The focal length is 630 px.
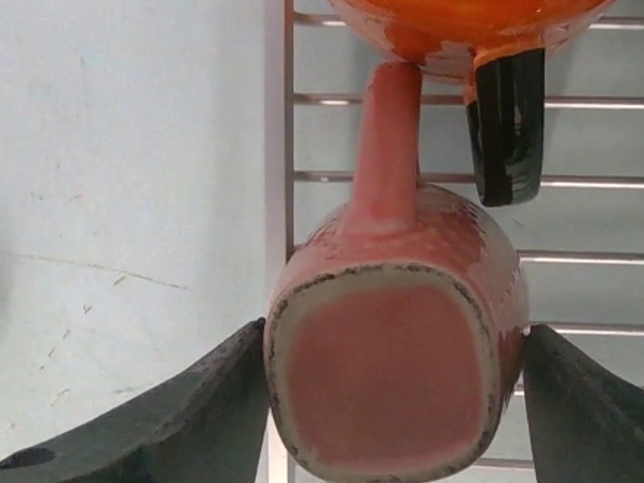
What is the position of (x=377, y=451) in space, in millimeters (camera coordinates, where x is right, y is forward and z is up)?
(11, 116, -40)

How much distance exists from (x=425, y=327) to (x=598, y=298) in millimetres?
147

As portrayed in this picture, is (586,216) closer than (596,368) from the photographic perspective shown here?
No

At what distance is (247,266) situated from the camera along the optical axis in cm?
25.8

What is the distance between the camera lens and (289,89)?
0.801ft

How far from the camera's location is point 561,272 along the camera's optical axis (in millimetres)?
232

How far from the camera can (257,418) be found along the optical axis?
0.134 metres

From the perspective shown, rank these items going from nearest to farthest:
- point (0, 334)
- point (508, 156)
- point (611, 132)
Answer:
point (508, 156) → point (611, 132) → point (0, 334)

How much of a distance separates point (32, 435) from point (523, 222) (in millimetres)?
230

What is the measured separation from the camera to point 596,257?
22.7 cm

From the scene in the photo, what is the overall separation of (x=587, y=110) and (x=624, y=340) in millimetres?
90

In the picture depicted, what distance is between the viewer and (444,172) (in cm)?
23.6

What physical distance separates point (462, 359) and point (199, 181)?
0.553 ft

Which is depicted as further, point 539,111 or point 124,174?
point 124,174

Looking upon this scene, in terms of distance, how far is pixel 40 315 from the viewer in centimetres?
28.0

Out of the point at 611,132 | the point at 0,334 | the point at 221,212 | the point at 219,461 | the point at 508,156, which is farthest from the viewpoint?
the point at 0,334

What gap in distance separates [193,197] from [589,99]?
0.155m

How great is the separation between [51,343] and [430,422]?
0.701ft

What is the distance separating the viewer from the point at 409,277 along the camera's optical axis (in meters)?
0.112

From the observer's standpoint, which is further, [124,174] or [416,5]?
[124,174]

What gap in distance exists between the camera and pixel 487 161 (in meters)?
0.137

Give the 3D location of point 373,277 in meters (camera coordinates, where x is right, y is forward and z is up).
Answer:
(0.009, 0.113, -0.007)

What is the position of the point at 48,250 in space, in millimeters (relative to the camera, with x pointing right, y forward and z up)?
(-111, 274, -4)
